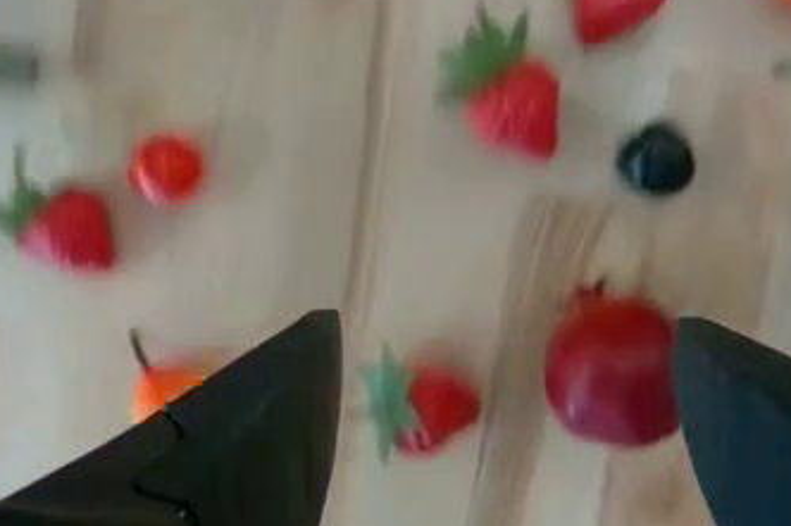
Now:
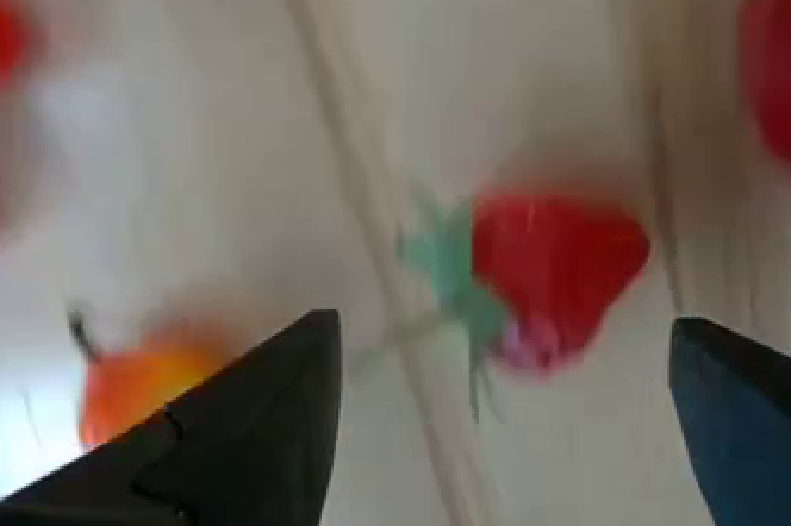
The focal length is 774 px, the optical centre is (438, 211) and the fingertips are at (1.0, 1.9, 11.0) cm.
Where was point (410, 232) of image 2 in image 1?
[370, 360]
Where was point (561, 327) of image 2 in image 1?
[435, 437]
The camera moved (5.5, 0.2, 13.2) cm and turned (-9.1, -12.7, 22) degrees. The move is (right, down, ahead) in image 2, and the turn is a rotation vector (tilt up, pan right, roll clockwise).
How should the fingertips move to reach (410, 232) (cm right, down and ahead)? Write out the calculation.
In image 1: (370, 360)
Lens distortion: small
Corrected for the turn = (370, 360) rotated by (9.1, 12.7, -22) degrees = (576, 221)
Parallax in x = 576 - 410 = 166 px
Pixels from centre = 576 - 438 = 138 px
Depth = (focal length · move right - pixels from centre · move ahead) / parallax = (774 · 5.5 - 138 · 13.2) / 166 = (4257 - 1821.6) / 166 = 2435.4 / 166 = 14.7 cm
Right of the camera = (x - centre x) · depth / focal length = (410 - 438) · 14.7 / 774 = -0.5 cm
Down from the camera = (y - centre y) · depth / focal length = (232 - 211) · 14.7 / 774 = 0.4 cm
From the fingertips = (right, down, depth) - fingertips = (-0.5, 0.4, 14.7) - (1.0, 1.9, 11.0) = (-1.5, -1.5, 3.7) cm
Would closing now pinch that exact spot? no
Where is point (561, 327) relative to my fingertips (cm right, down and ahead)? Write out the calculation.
In image 1: (435, 437)
Lens distortion: small
Corrected for the turn = (435, 437) rotated by (9.1, 12.7, -22) degrees = (666, 268)
Parallax in x = 666 - 561 = 105 px
Pixels from centre = 666 - 438 = 228 px
Depth = (focal length · move right - pixels from centre · move ahead) / parallax = (774 · 5.5 - 228 · 13.2) / 105 = (4257 - 3009.6) / 105 = 1247.4 / 105 = 11.9 cm
Right of the camera = (x - centre x) · depth / focal length = (561 - 438) · 11.9 / 774 = 1.9 cm
Down from the camera = (y - centre y) · depth / focal length = (327 - 211) · 11.9 / 774 = 1.8 cm
From the fingertips = (right, down, depth) - fingertips = (1.9, 1.8, 11.9) - (1.0, 1.9, 11.0) = (0.9, -0.1, 0.9) cm
Would closing now pinch that exact spot? maybe
